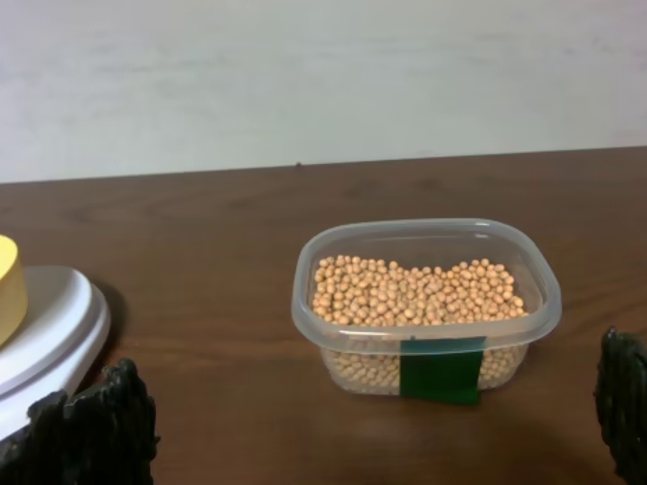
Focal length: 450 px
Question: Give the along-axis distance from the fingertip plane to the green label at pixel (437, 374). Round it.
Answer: about 13 cm

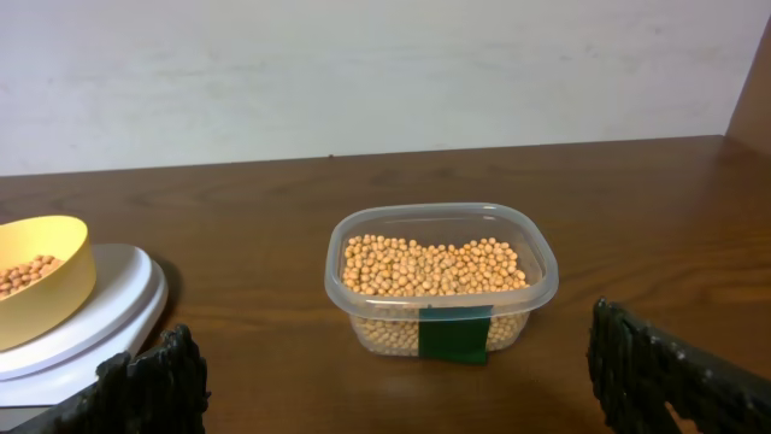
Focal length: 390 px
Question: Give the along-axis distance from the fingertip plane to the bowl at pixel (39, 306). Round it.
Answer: about 14 cm

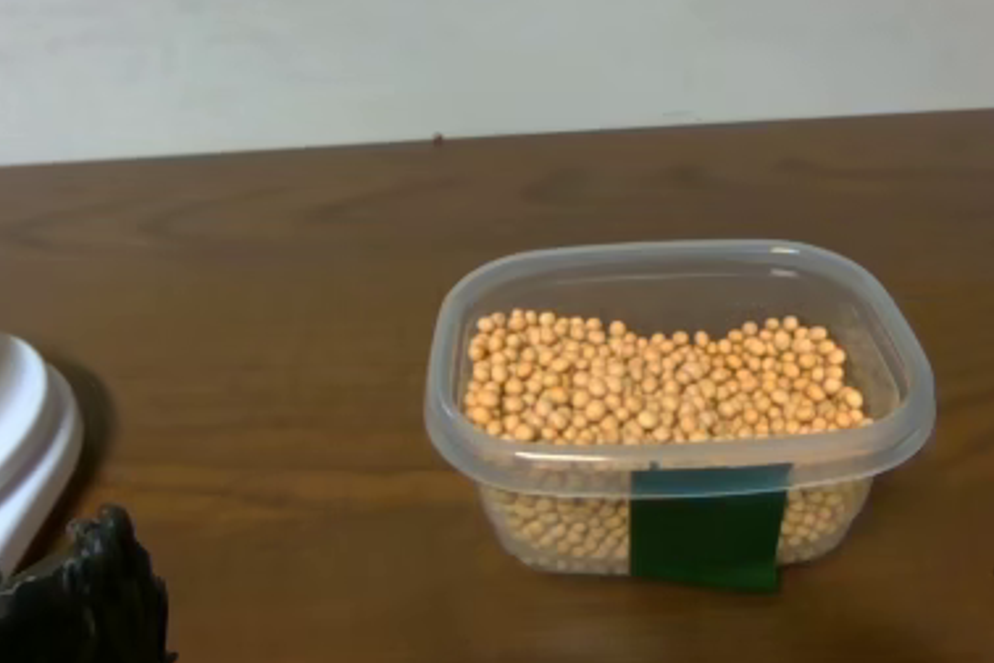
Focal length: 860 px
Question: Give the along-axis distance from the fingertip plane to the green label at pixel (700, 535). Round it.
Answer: about 13 cm

